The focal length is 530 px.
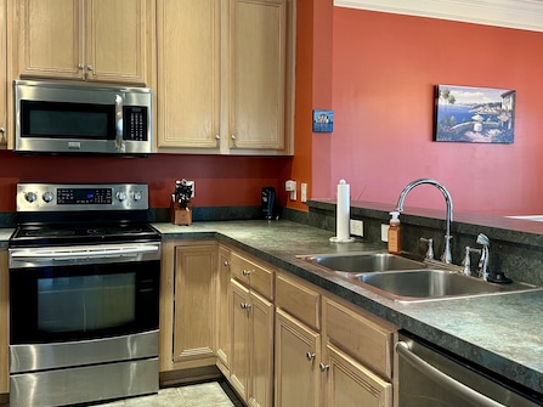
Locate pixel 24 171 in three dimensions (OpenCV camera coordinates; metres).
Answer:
(-1.49, -0.19, 3.25)

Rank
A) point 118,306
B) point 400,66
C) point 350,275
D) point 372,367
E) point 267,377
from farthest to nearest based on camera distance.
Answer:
point 400,66 > point 118,306 > point 267,377 > point 350,275 > point 372,367

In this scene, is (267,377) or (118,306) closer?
(267,377)

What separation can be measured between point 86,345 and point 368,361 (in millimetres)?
1799

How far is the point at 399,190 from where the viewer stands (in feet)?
14.2

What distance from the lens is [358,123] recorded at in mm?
4127

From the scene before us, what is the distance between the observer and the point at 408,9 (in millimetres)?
4213

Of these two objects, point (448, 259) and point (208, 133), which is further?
point (208, 133)

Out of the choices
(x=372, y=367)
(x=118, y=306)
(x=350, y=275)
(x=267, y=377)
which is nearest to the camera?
(x=372, y=367)

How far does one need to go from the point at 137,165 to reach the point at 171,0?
42.0 inches

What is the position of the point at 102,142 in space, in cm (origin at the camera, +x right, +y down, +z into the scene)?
(-97, -35, 306)

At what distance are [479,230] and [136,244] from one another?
5.88ft

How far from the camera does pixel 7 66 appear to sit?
2.92 meters

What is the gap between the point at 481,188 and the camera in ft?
15.0

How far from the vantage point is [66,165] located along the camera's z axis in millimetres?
3331

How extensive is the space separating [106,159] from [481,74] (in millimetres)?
3178

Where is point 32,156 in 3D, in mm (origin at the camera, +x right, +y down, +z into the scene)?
(-1435, -286, 3209)

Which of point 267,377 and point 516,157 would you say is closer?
point 267,377

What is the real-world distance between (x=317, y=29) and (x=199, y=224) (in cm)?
143

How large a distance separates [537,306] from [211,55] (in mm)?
2489

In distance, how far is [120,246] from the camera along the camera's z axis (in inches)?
113

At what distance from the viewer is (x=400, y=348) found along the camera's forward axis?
4.62ft

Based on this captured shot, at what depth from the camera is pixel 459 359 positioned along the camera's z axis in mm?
1209
